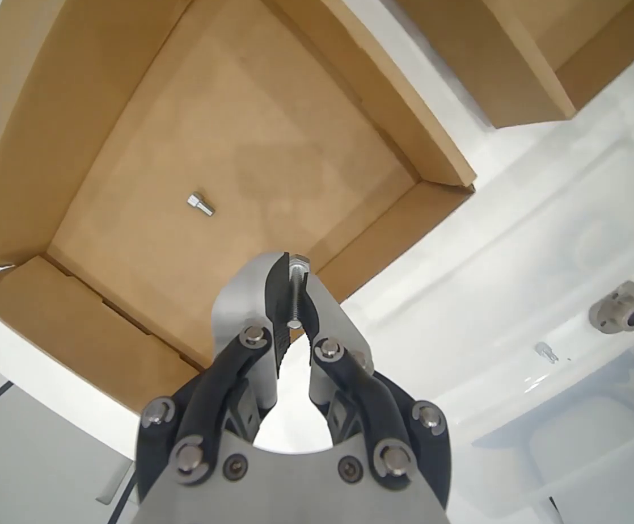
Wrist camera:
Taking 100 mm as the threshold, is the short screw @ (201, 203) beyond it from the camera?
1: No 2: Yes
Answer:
2
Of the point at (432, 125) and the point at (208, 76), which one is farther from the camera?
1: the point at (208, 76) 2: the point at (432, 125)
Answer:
1
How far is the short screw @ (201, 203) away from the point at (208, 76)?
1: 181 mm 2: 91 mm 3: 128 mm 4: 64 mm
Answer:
2
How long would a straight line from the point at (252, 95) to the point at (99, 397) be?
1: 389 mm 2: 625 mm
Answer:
1
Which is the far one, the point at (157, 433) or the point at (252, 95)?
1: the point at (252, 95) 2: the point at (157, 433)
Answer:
1
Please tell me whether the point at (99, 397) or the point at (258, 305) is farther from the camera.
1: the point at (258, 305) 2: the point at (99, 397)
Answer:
2
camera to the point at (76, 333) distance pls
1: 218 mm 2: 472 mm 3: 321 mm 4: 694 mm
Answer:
1
